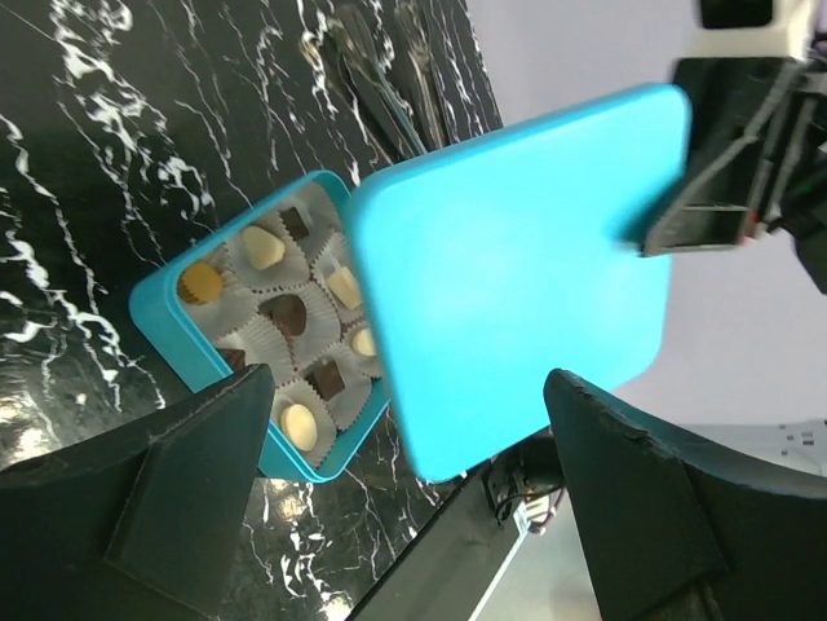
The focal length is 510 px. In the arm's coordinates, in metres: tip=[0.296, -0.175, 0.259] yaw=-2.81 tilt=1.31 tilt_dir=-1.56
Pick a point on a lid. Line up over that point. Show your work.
Lid: at (518, 259)
Where the gripper would land: (97, 420)
Error right in the image ≈ 0.084 m
Error up in the image ≈ 0.069 m
Image right, in the arm's axes = (cos(yaw), sin(yaw)) = (cos(-2.81), sin(-2.81)) = (-0.946, -0.326)
Image up, in the arm's axes = (-sin(yaw), cos(yaw)) = (0.326, -0.946)
Move = error right × image right + error up × image up = 0.084 × (-0.946, -0.326) + 0.069 × (0.326, -0.946) = (-0.057, -0.093) m
New position = tip + move = (0.296, -0.175) + (-0.057, -0.093) = (0.239, -0.268) m
Length of the move = √((-0.057)² + (-0.093)²) = 0.109 m
Lined up to begin with (within 0.02 m)? 0.109 ≥ 0.02, so no
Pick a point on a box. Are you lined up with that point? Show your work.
Box: at (155, 316)
Where the gripper would land: (97, 420)
Error right in the image ≈ 0.011 m
Error up in the image ≈ 0.063 m
Image right, in the arm's axes = (cos(yaw), sin(yaw)) = (cos(-2.81), sin(-2.81)) = (-0.946, -0.326)
Image up, in the arm's axes = (-sin(yaw), cos(yaw)) = (0.326, -0.946)
Move = error right × image right + error up × image up = 0.011 × (-0.946, -0.326) + 0.063 × (0.326, -0.946) = (0.010, -0.063) m
New position = tip + move = (0.296, -0.175) + (0.010, -0.063) = (0.306, -0.238) m
Length of the move = √(0.010² + (-0.063)²) = 0.064 m
Lined up (within 0.02 m)? 0.064 ≥ 0.02, so no
